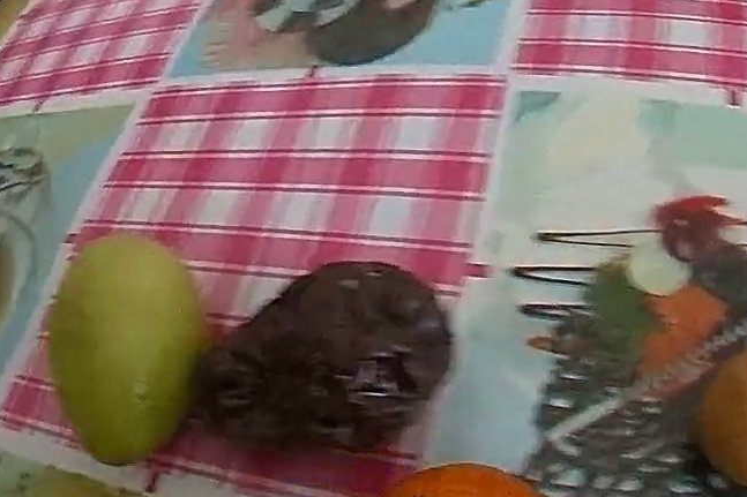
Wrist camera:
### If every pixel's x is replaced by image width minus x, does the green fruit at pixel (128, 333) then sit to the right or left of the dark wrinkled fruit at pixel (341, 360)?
right

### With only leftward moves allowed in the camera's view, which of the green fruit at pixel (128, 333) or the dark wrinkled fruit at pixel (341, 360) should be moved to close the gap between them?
the dark wrinkled fruit

